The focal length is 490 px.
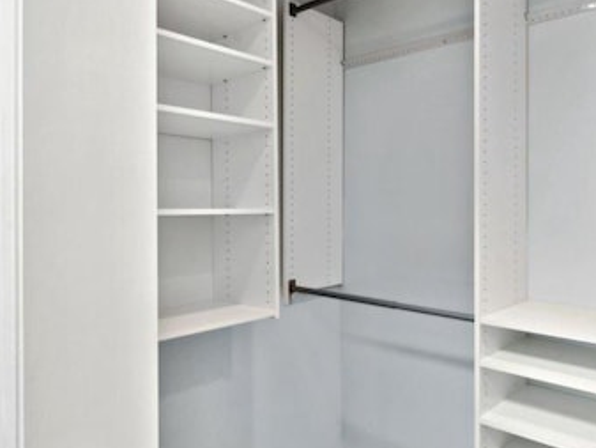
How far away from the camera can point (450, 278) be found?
6.79ft

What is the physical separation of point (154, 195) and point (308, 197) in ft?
4.16

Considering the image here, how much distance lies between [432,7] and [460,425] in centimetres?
182

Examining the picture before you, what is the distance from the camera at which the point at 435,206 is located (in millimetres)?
2107

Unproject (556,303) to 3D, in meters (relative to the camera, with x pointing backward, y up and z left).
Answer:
(-1.70, -0.29, -0.95)

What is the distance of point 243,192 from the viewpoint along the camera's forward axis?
6.38 feet

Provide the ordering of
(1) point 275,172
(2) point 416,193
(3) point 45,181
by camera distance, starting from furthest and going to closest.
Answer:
1. (2) point 416,193
2. (1) point 275,172
3. (3) point 45,181

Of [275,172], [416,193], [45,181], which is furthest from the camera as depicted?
[416,193]

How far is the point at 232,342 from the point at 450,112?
134cm

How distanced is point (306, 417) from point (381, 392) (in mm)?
376

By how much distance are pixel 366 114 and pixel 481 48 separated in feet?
2.85

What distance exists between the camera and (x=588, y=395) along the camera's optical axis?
163 cm

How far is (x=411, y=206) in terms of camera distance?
86.3 inches

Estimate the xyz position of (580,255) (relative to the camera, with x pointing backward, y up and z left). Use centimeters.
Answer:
(-164, -11, -101)

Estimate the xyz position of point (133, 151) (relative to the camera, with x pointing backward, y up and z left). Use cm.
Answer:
(-108, 15, 33)

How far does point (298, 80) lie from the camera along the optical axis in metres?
2.25

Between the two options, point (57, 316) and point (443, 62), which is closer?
point (57, 316)

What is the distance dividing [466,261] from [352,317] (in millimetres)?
720

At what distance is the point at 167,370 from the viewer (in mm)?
1936

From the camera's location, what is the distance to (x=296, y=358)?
2364mm

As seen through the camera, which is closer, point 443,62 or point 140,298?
point 140,298

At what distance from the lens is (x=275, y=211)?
5.99 feet
